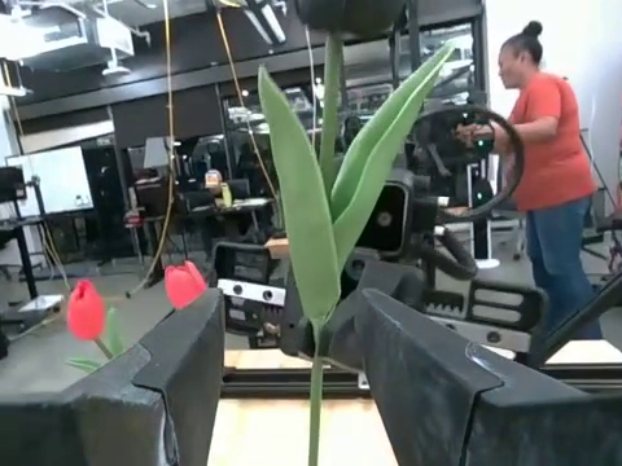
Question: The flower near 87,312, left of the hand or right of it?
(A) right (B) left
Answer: (B)

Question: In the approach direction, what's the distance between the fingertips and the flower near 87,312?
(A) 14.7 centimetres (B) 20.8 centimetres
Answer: (B)

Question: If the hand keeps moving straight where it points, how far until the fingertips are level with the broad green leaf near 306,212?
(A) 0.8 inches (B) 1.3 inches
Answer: (B)

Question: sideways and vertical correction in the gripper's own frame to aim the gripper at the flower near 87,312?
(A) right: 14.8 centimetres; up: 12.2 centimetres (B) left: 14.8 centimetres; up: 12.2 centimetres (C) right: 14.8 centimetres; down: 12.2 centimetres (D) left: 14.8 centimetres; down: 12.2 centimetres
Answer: (D)

